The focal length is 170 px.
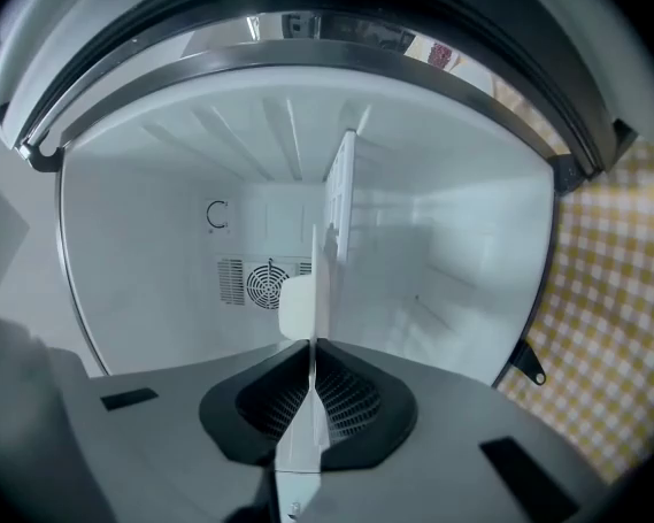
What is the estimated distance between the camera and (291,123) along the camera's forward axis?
88mm

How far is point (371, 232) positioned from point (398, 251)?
0.058m

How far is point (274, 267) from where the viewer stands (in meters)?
0.277

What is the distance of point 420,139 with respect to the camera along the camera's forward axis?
0.096 m

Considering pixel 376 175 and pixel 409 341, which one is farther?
pixel 409 341

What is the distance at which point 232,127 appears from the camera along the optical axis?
84 mm

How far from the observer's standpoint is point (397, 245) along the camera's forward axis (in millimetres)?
288

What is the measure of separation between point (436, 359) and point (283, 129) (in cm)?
31.4

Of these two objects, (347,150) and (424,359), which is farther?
(424,359)

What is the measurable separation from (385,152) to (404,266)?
0.216 meters

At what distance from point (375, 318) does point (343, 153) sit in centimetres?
29.5

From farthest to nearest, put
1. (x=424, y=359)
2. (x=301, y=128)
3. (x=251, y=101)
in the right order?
1. (x=424, y=359)
2. (x=301, y=128)
3. (x=251, y=101)

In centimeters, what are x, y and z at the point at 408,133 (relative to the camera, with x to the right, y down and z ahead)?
(5.3, -8.0, 9.1)

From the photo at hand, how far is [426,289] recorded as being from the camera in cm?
25.6

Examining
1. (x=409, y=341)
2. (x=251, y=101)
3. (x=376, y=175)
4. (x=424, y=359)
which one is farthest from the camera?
(x=409, y=341)

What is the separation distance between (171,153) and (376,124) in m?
0.166

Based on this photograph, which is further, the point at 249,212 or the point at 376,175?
the point at 249,212

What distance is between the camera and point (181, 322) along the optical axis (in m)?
0.215

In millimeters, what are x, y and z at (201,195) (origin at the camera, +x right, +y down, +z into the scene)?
(-201, -106, 230)

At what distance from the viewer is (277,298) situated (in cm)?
28.9

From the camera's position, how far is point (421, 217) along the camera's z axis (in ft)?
0.878

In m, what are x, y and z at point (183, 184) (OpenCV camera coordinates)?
(-0.203, -0.110, 0.188)

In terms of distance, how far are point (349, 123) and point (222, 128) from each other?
3.20 inches
